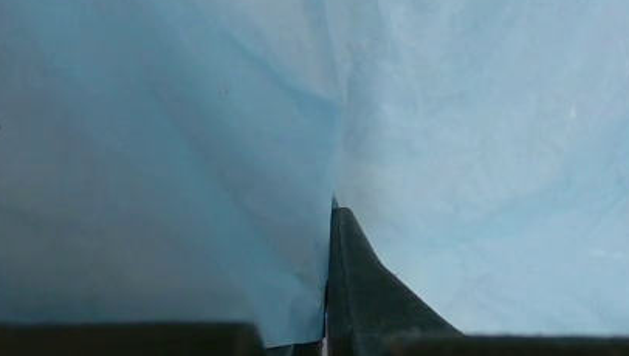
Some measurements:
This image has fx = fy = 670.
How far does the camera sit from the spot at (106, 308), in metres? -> ~0.143 m
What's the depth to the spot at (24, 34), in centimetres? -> ~11.4 cm
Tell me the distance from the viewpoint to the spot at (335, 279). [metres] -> ~0.102 m
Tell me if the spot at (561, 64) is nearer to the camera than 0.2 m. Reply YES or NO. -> YES
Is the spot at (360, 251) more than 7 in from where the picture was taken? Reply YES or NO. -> NO
